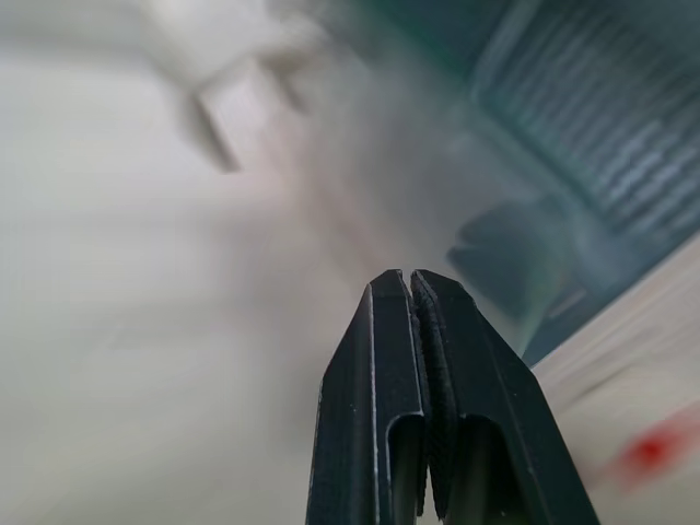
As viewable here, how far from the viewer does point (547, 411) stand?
62mm

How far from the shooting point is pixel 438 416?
0.207 ft

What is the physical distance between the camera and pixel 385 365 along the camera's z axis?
64 mm

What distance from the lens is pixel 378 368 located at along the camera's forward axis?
0.064 metres

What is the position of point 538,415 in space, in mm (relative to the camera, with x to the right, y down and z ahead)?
(27, 21, 60)

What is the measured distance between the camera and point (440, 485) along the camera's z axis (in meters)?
0.066

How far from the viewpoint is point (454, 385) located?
6.1cm

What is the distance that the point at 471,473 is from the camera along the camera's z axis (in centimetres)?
6.0

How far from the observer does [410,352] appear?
2.61 inches

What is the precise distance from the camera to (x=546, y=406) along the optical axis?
6.2 cm

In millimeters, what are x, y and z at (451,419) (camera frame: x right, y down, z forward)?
(15, 22, 59)
